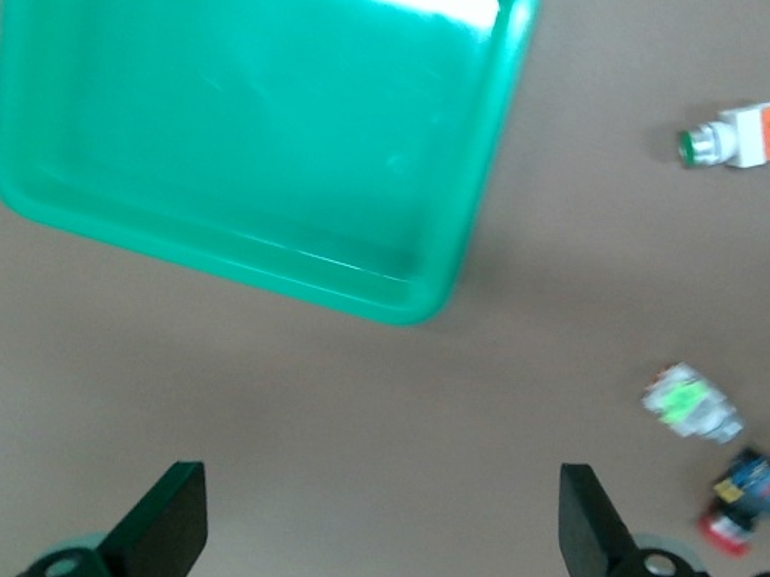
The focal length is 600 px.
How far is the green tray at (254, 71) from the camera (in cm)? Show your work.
Real size ≈ 33.3 cm
Edges: (0, 2), (497, 141)
Size in pixels = √((497 - 0)² + (141 - 2)²) = 516 px
Distance = focal length · real size / size in pixels = 600 · 33.3 / 516 = 38.7 cm
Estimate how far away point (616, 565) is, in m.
0.11
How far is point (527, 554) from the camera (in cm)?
49.8
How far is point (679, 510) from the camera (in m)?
0.48
